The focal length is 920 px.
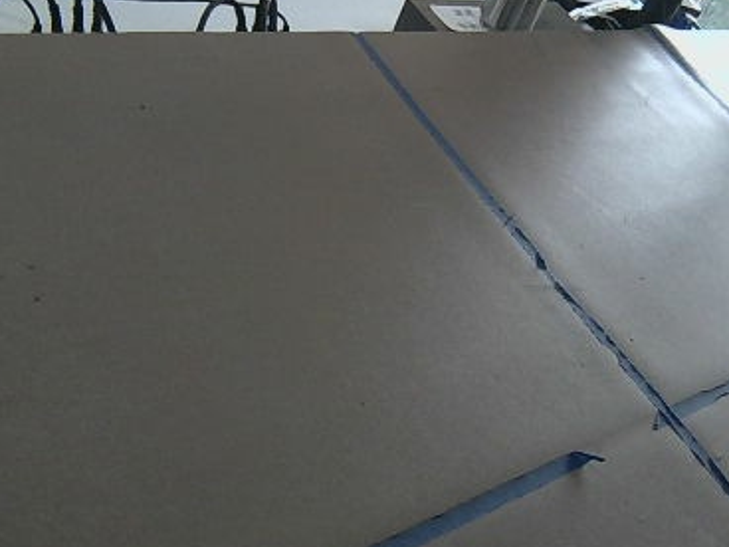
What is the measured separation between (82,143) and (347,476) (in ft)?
0.849

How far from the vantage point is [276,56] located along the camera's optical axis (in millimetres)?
699

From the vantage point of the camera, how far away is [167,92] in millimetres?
623

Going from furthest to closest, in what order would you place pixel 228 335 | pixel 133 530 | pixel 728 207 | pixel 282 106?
pixel 728 207 → pixel 282 106 → pixel 228 335 → pixel 133 530

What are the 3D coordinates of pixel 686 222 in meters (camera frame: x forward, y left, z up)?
(0.743, -0.266, 0.042)

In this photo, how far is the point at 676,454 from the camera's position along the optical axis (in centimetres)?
54.6

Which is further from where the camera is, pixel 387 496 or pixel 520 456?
pixel 520 456

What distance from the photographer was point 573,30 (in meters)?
1.016

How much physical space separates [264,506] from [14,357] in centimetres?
13.5

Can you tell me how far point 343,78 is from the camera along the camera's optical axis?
28.09 inches

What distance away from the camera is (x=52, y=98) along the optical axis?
0.580 m

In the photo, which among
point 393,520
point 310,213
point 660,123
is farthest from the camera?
point 660,123

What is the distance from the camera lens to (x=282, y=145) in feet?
2.055

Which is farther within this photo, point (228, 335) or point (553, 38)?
point (553, 38)

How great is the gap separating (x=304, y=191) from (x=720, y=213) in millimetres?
387

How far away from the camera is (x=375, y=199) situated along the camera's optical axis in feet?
2.034

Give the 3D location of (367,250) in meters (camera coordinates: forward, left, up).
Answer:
(0.582, -0.002, 0.014)

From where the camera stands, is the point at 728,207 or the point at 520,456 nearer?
the point at 520,456

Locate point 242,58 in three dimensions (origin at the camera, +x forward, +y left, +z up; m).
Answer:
(0.682, 0.088, 0.157)

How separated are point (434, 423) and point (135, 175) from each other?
0.229 meters

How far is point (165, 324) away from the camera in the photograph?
486 millimetres

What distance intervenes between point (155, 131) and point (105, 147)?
0.037 m

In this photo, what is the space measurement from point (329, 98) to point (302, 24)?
0.291 m
